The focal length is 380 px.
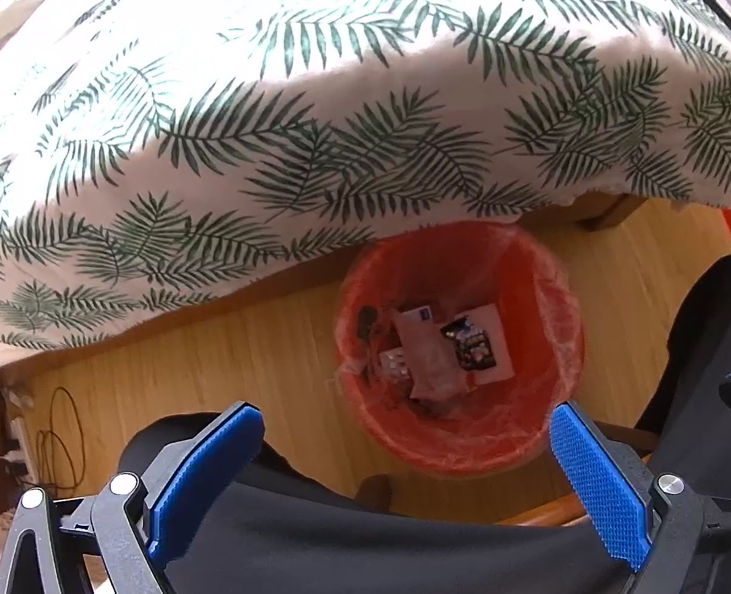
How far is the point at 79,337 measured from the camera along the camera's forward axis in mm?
438

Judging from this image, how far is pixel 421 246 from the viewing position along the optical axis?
0.475 metres

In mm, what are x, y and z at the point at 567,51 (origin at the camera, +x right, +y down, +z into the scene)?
(136, -173, 196)

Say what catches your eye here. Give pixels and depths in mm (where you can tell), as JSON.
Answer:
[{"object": "black snack wrapper", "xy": [471, 344], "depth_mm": 581}, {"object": "power strip", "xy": [26, 444]}, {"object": "white packet", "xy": [425, 355], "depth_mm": 595}, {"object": "red bin", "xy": [530, 297], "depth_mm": 449}]

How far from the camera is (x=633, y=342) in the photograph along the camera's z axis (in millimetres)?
641

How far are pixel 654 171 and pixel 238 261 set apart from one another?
47.9 centimetres

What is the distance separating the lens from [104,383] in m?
0.766

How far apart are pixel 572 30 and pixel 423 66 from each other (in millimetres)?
124

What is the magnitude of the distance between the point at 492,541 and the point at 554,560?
4.1 centimetres

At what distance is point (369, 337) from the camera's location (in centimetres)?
53.3

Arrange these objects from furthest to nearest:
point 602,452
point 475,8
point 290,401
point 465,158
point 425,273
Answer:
point 290,401 → point 425,273 → point 465,158 → point 475,8 → point 602,452

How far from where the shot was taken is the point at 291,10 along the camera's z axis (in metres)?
0.221

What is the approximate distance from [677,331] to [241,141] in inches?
17.76

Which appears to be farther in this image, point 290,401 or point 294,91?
point 290,401

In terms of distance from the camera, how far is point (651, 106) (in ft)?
0.764

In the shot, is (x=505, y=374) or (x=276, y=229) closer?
(x=276, y=229)

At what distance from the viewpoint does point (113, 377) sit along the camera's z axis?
766mm

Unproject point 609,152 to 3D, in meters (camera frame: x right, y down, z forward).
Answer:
(0.239, -0.146, 0.300)
